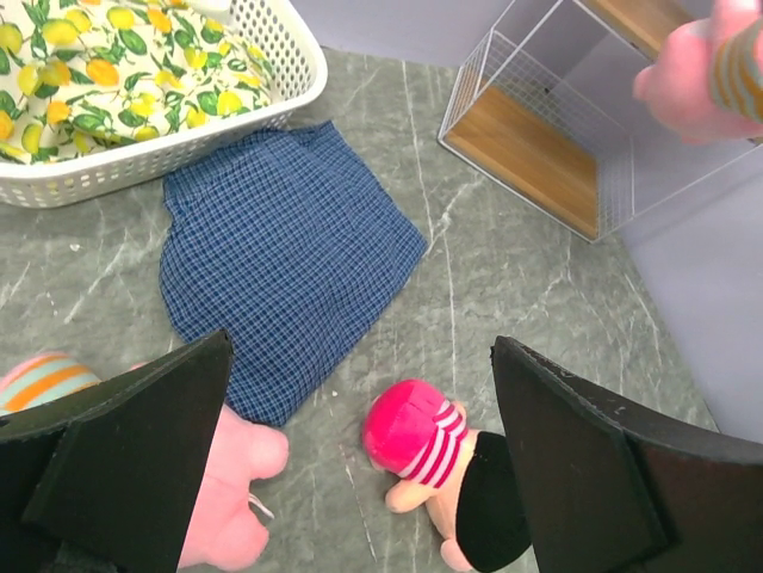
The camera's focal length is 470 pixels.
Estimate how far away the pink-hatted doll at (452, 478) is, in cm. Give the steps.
Physical span ≈ 17.5 cm
Opposite edges: (374, 404), (526, 549)
Span in pixels = √((526 - 374)² + (549 - 404)²) = 210 px
Distance from the camera = focal length × physical span / span in pixels = 470 × 17.5 / 210 = 39.2 cm
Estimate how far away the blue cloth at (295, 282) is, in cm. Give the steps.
Physical span ≈ 22.8 cm
Opposite edges: (199, 162), (349, 350)
Span in pixels = √((349 - 199)² + (350 - 162)²) = 241 px
Distance from the camera = focal length × physical span / span in pixels = 470 × 22.8 / 241 = 44.5 cm
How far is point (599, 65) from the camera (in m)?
0.823
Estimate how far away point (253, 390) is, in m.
0.386
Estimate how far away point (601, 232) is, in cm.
72.9
